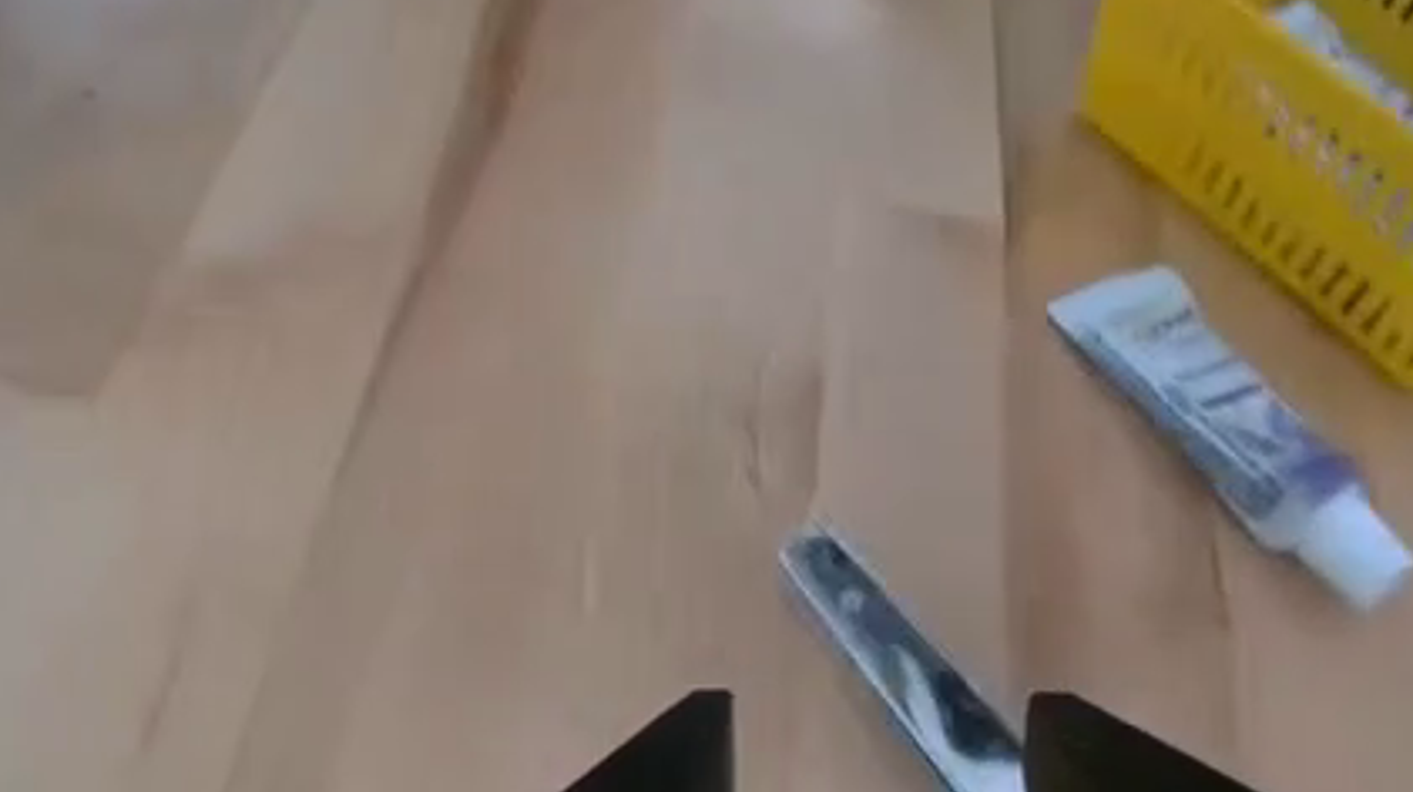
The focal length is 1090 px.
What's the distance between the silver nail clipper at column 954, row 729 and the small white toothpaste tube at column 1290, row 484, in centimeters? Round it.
10 cm or so.

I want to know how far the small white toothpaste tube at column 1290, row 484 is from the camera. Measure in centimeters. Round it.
That's 23 cm.

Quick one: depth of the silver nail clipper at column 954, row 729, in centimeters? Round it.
Approximately 19 cm.

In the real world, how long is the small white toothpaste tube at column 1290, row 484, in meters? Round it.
Probably 0.10 m.

